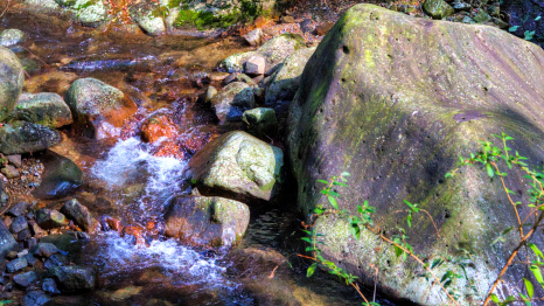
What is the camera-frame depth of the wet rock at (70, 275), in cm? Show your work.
Edges: (45, 268), (95, 283)
Real size across the view ≈ 26.8 cm
Apparent size = sqrt((95 - 45)^2 + (283 - 268)^2) = 52 px
Focal length ≈ 700 px
Distance from the camera = focal length * real size / apparent size = 700 * 26.8 / 52 = 360.8 cm
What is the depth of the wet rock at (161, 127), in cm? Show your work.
Edges: (140, 129), (178, 129)
Real size across the view ≈ 27.5 cm
Apparent size = 178 - 140 = 38 px
Distance from the camera = focal length * real size / apparent size = 700 * 27.5 / 38 = 506.6 cm
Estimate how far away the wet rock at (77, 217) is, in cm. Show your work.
Edges: (64, 202), (96, 229)
Real size across the view ≈ 24.8 cm
Apparent size = sqrt((96 - 64)^2 + (229 - 202)^2) = 42 px
Distance from the camera = focal length * real size / apparent size = 700 * 24.8 / 42 = 413.3 cm
